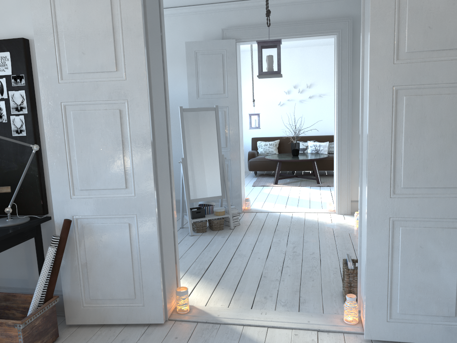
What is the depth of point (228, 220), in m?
4.992
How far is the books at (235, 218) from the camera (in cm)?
500.3
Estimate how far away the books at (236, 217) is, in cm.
499.0
